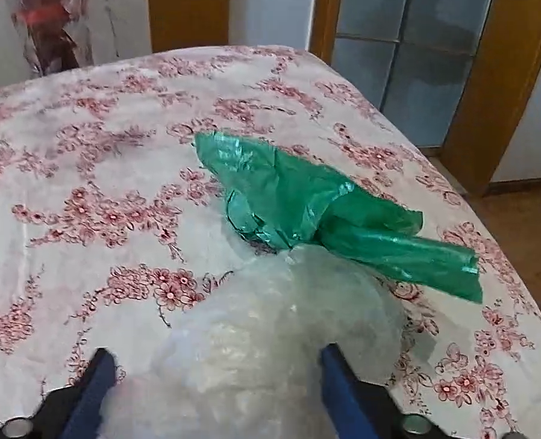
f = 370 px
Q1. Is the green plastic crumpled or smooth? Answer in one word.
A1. Crumpled

Q2. Next: the green bag at (x=317, y=209) or the point at (x=157, y=233), which is closer to the camera?
A2. The green bag at (x=317, y=209)

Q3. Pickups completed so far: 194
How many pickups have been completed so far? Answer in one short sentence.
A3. So far, 194 pickups have been completed.

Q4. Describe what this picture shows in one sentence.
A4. A gripper is near a whitish translucent plastic bag, with a crumpled piece of green plastic just behind it, on a white cloth with red flowers.

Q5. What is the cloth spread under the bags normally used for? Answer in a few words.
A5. Covering a table

